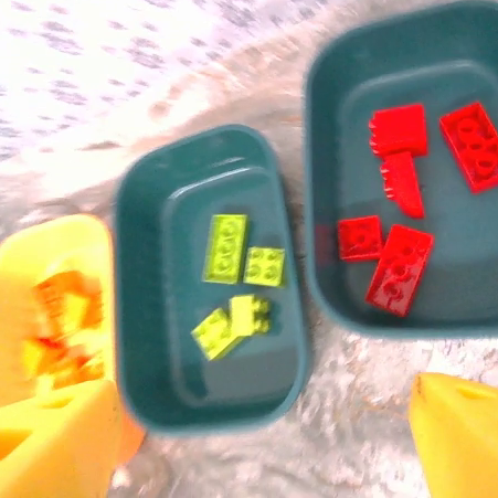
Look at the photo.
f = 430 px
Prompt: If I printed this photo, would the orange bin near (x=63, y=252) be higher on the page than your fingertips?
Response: Yes.

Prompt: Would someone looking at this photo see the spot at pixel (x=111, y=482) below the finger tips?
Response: Yes.

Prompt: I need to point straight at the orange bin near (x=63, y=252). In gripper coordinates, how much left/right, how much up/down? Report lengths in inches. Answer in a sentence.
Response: To center the orange bin near (x=63, y=252) on the tool axis, the gripper moves 8.7 in to the left and 6.0 in down.

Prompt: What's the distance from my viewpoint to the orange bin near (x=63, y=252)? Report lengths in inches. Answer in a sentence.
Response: The photo places the orange bin near (x=63, y=252) at a depth of 19.0 in.

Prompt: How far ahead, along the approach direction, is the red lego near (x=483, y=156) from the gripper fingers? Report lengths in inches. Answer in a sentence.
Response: The red lego near (x=483, y=156) lies ahead of the gripper tips, along the gripper axis, by 9.7 in.

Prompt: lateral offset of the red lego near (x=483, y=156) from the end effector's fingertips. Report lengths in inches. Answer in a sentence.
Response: The sideways correction needed to align the end effector with the red lego near (x=483, y=156) is 6.6 in to the right.

